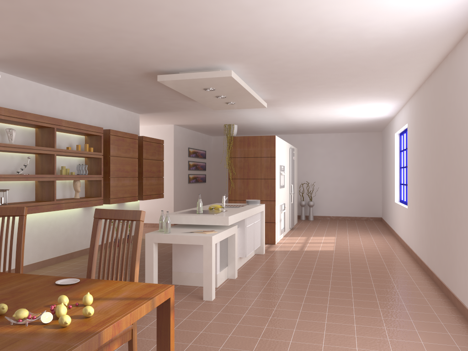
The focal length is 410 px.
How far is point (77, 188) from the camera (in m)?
5.835
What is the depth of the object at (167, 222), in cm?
429.4
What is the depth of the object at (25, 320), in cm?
140.1
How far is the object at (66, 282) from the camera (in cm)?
192.8
